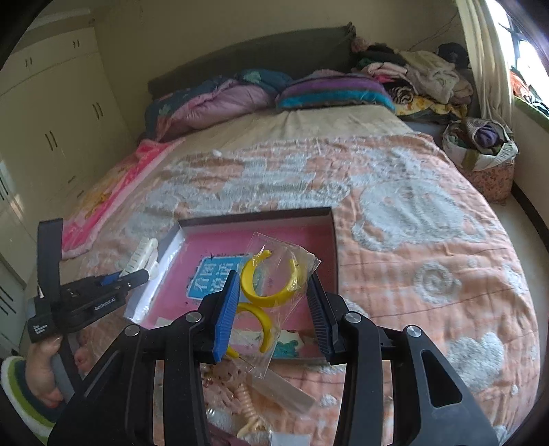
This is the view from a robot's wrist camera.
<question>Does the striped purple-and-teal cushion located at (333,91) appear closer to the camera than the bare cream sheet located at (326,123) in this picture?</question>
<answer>no</answer>
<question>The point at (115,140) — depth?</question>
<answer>about 79.1 in</answer>
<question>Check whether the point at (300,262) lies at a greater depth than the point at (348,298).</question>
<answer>no</answer>
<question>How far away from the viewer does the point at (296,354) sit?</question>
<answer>about 8.0 in</answer>
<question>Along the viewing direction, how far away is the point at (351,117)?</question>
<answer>about 30.1 in</answer>
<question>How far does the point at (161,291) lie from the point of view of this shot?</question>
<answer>about 12.5 in</answer>
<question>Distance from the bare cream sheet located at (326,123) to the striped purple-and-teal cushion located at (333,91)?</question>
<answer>about 12.6 in</answer>
